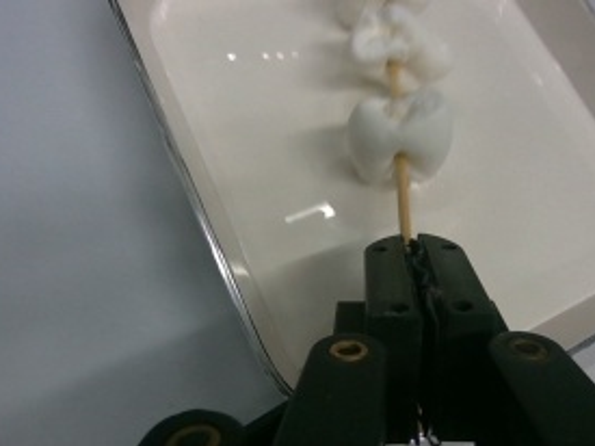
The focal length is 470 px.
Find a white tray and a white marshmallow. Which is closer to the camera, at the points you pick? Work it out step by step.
White tray: pixel (570, 195), depth ~ 15.2 cm
White marshmallow: pixel (401, 124), depth ~ 10.1 cm
Comparison: 10.1 < 15.2
Closer to the camera: white marshmallow
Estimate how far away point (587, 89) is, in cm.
16.6
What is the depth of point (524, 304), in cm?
13.2
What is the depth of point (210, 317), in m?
0.109
